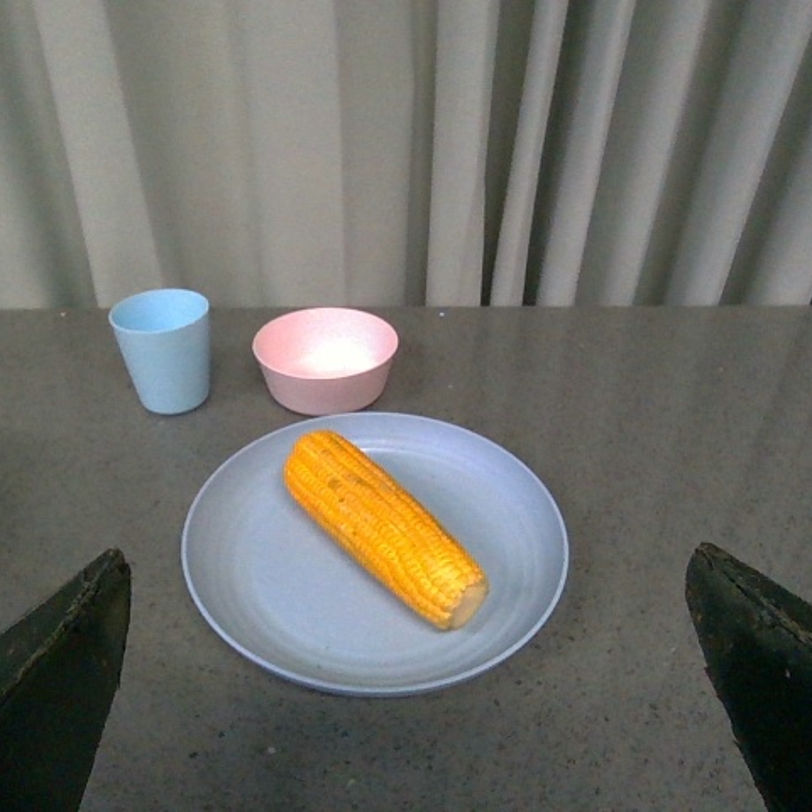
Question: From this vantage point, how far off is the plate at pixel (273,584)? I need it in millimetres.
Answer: about 388 mm

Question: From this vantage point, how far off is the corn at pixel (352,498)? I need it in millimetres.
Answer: about 386 mm

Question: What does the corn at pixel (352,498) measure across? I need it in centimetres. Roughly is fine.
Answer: about 5 cm

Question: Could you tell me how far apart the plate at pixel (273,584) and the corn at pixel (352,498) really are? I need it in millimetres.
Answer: about 68 mm

